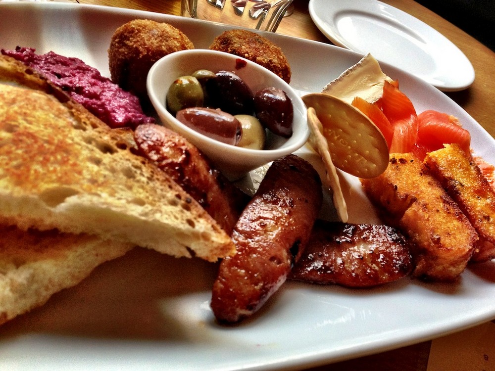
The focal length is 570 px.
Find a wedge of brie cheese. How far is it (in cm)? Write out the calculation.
Location: (359, 81)
Opposite edges: (323, 93), (384, 73)
Span in the image = sqrt((384 - 323)**2 + (93 - 73)**2) = 64 px
Real span ~ 4.3 cm
Distance = focal length * real span / span in the image = 570 * 4.3 / 64 = 38.3 cm
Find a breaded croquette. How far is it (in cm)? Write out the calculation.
Location: (423, 217)
Opposite edges: (388, 164), (461, 272)
Span in the image = sqrt((461 - 388)**2 + (272 - 164)**2) = 130 px
Real span ~ 7.1 cm
Distance = focal length * real span / span in the image = 570 * 7.1 / 130 = 31.1 cm
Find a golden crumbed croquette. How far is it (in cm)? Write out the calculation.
Location: (142, 52)
Opposite edges: (113, 80), (169, 24)
Span in the image = sqrt((169 - 113)**2 + (80 - 24)**2) = 79 px
Real span ~ 4.5 cm
Distance = focal length * real span / span in the image = 570 * 4.5 / 79 = 32.5 cm
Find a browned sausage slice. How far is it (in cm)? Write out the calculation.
Location: (268, 238)
Opposite edges: (224, 321), (306, 162)
Span in the image = sqrt((306 - 224)**2 + (321 - 162)**2) = 179 px
Real span ~ 8.3 cm
Distance = focal length * real span / span in the image = 570 * 8.3 / 179 = 26.4 cm
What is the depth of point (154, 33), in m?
0.33
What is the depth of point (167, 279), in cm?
26.3
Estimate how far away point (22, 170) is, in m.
0.23
